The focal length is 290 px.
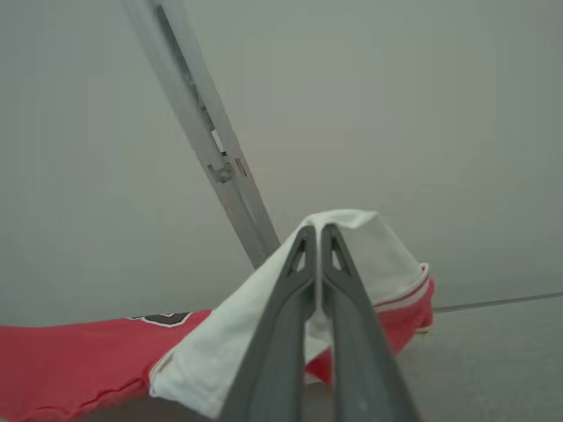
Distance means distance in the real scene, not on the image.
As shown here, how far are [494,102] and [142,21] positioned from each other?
52.7 centimetres

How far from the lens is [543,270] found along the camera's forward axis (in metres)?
0.447

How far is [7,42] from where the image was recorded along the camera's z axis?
0.500 metres

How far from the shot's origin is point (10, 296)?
79.5 cm

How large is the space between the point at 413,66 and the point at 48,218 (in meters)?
0.760

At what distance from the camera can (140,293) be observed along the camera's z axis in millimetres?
681

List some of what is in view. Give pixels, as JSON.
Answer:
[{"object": "white sleeve", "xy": [202, 351]}]

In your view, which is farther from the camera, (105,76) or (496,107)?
(105,76)

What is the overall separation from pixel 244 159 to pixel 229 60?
0.151 meters

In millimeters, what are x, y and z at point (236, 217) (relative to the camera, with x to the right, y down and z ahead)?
(-83, 12, 543)

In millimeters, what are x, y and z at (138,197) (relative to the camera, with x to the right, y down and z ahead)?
(-271, -26, 571)

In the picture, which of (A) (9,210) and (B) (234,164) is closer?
(B) (234,164)

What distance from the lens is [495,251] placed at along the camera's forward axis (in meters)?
0.453

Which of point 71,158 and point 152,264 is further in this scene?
point 152,264

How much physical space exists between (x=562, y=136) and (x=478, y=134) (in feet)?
0.380

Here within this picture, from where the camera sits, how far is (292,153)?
465 millimetres

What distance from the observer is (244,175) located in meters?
0.503

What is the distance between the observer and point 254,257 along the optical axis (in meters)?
0.574
